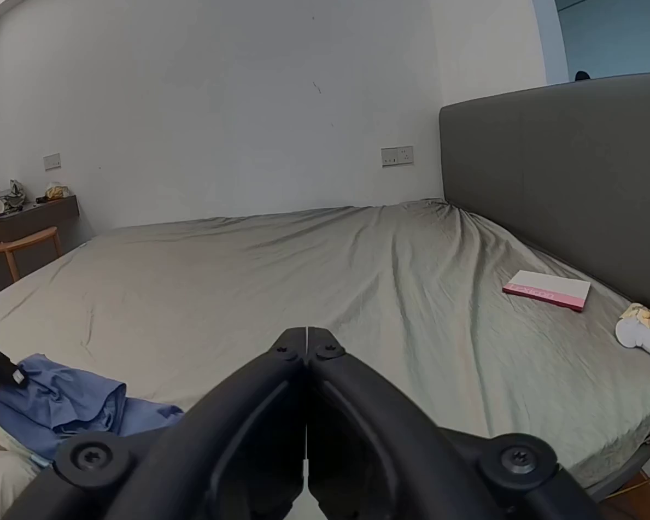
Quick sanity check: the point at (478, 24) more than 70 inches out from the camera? No
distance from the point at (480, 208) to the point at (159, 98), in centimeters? 171.1 centimeters
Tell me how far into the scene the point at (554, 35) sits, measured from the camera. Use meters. 0.625 meters
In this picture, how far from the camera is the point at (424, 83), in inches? 55.7 inches
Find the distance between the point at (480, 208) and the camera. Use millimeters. 1200 millimeters
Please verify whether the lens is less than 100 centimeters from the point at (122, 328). Yes
